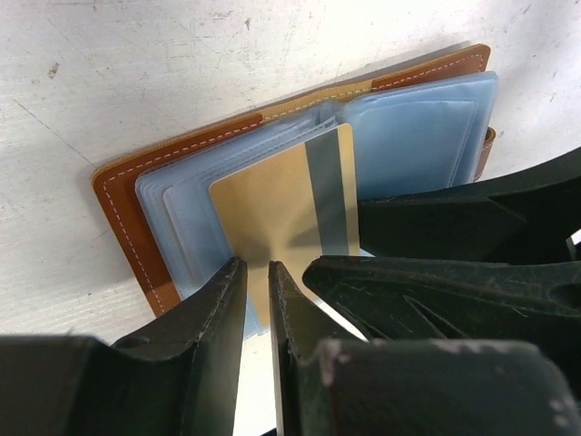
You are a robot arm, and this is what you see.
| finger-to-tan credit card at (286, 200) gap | 1 inch |
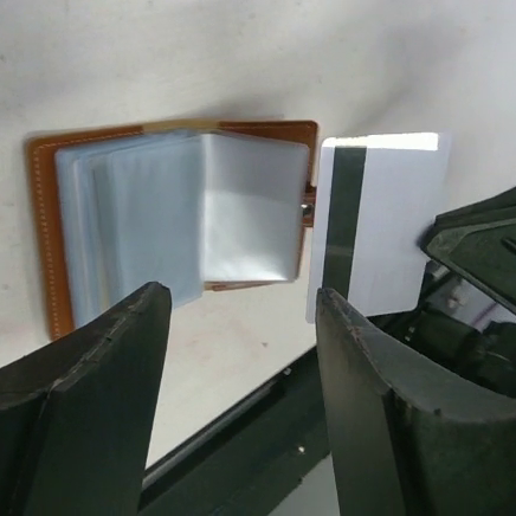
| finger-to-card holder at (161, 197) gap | 5 inches |
